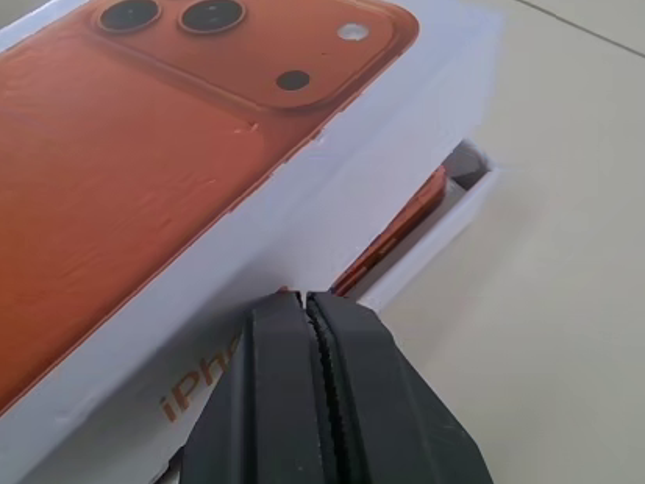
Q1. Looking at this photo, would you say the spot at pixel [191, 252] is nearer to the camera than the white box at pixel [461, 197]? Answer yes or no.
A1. yes

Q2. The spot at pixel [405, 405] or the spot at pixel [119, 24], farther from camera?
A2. It would be the spot at pixel [119, 24].

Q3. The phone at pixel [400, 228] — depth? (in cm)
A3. Around 13.6cm.

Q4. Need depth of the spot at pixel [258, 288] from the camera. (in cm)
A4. About 9.7cm from the camera.

